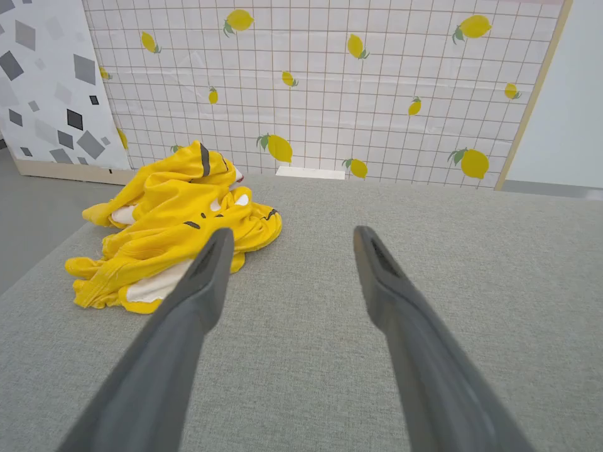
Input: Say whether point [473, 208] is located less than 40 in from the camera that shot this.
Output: Yes.
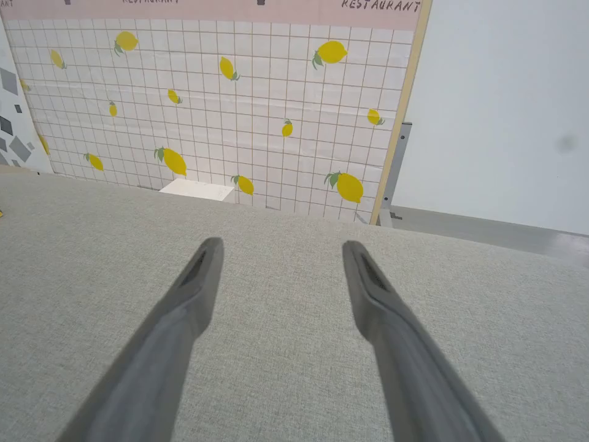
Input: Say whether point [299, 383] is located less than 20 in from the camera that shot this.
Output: Yes.
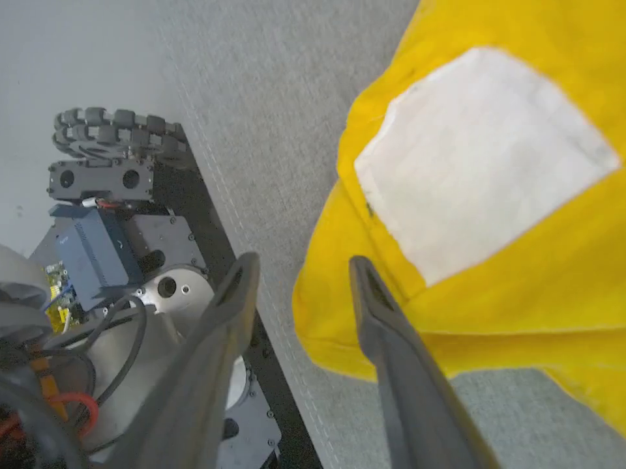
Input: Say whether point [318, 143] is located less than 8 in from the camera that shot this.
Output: Yes.
